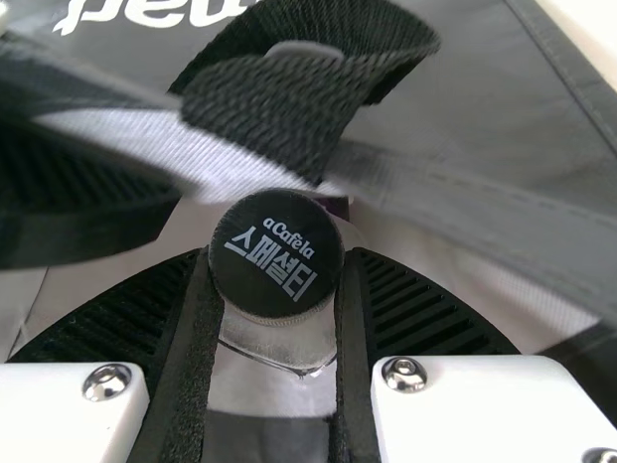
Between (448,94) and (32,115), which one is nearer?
(32,115)

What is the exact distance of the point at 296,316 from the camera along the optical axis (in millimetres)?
102

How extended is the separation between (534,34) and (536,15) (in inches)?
0.54

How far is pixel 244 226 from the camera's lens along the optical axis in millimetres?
105

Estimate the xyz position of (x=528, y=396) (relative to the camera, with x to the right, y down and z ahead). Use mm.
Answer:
(34, 26, 60)

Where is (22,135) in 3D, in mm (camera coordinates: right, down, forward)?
(-73, -24, 98)

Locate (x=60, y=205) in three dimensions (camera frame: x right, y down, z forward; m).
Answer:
(-0.060, -0.006, 0.092)

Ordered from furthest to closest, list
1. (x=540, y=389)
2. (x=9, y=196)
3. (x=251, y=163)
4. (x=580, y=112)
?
(x=580, y=112) > (x=251, y=163) > (x=9, y=196) > (x=540, y=389)

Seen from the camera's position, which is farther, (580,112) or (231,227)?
(580,112)

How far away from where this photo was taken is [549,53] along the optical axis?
0.313 m

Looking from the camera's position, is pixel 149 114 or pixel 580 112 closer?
pixel 149 114

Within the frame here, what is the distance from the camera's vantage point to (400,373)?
64 millimetres

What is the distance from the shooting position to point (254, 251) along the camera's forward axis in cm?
10.4

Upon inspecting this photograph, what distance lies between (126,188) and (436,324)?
0.087 m

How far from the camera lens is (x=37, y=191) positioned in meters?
0.091

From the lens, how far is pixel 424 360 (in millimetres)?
67

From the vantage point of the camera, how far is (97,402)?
6.0 centimetres

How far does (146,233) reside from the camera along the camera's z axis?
11.8 centimetres

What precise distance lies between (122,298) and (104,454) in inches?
1.75

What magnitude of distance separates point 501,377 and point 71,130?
11.7 cm

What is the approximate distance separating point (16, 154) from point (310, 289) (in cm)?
8.0

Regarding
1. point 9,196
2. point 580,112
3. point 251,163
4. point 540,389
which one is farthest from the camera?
point 580,112

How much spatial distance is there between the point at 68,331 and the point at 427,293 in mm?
81
